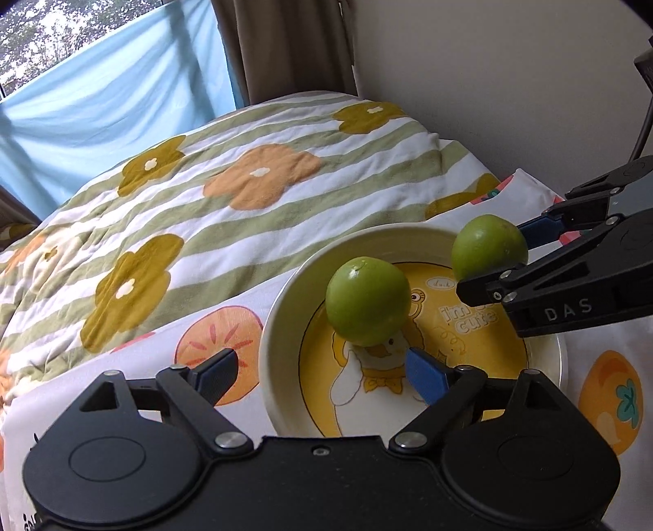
Q: Does the green apple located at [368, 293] have a width below 8.6 centimeters? True or false?
A: True
Q: To land on the green apple, should the bowl located at [323, 386] move up or down on screen?
A: Up
